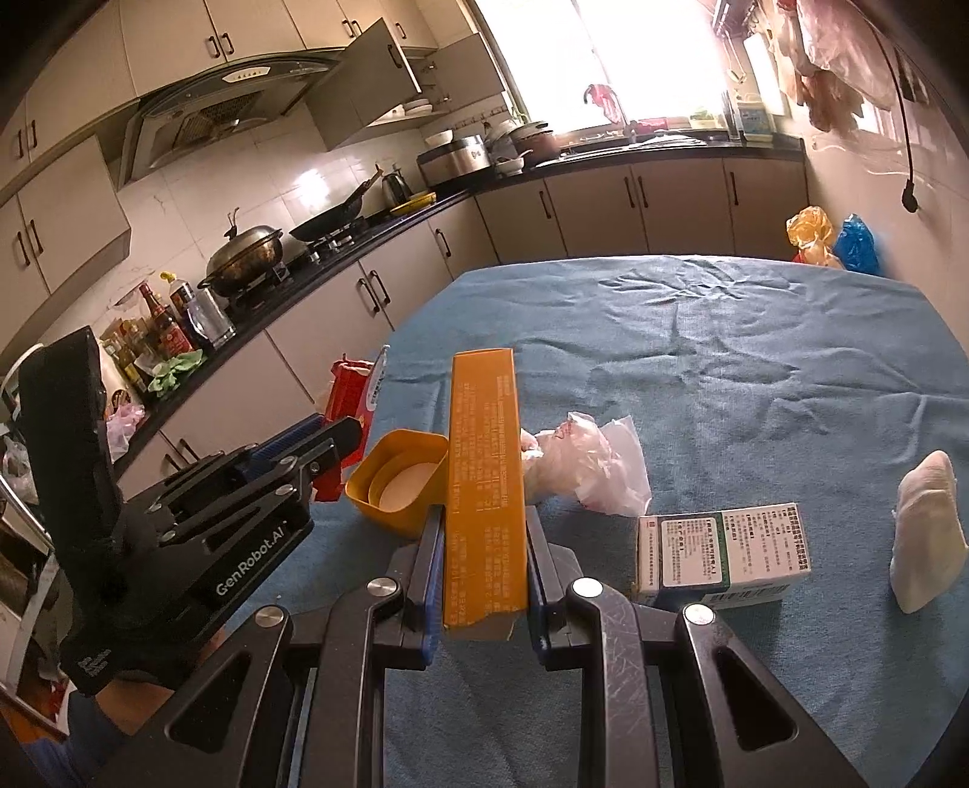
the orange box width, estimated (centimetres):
2
